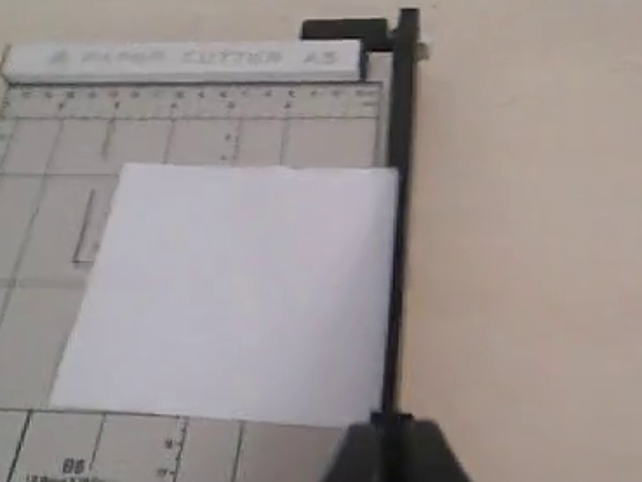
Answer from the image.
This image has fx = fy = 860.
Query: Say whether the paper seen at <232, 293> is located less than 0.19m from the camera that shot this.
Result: No
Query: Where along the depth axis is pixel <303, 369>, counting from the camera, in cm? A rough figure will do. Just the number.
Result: 31
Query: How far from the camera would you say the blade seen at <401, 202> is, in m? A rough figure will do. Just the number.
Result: 0.34
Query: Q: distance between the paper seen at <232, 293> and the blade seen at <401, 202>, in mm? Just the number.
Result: 74
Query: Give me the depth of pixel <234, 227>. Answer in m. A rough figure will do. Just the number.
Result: 0.35
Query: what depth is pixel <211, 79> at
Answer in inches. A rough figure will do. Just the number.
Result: 15
